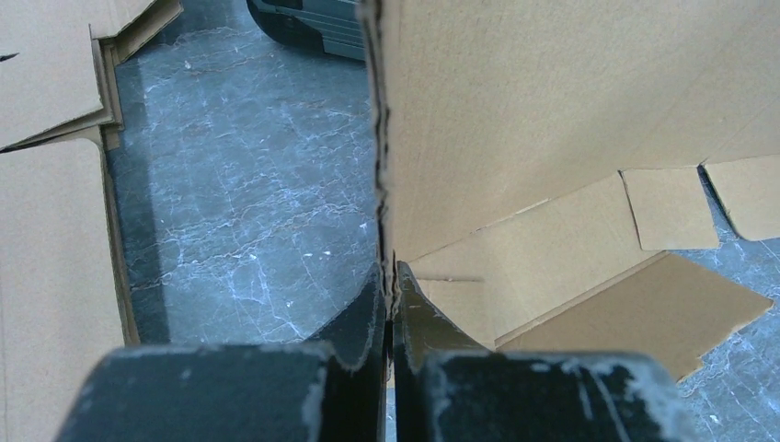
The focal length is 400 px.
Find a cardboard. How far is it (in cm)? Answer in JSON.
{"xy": [670, 207], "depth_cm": 26.6}
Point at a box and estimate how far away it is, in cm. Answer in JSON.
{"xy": [559, 106], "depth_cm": 16.1}
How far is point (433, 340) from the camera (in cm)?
7.9
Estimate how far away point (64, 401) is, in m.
0.168
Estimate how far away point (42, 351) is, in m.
0.174
